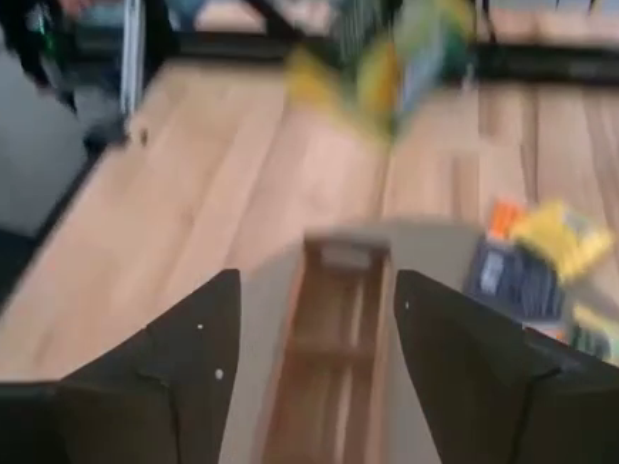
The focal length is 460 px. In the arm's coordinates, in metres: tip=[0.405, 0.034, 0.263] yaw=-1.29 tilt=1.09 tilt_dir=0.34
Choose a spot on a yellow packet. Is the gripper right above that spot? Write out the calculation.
Yellow packet: pixel (554, 231)
Spot straight below the gripper: below the picture
Offset right in the picture ≈ 0.213 m
Offset up in the picture ≈ 0.203 m
Picture right, in the arm's axes = (cos(yaw), sin(yaw)) = (cos(-1.29), sin(-1.29)) = (0.277, -0.961)
Picture up, in the arm's axes = (-sin(yaw), cos(yaw)) = (0.961, 0.277)
Move = offset right · picture right + offset up · picture up = 0.213 · (0.277, -0.961) + 0.203 · (0.961, 0.277) = (0.254, -0.148) m
New position = tip + move = (0.405, 0.034) + (0.254, -0.148) = (0.659, -0.114) m
Length of the move = √(0.254² + (-0.148)²) = 0.294 m
Lined up (within 0.02 m)? 0.294 ≥ 0.02, so no
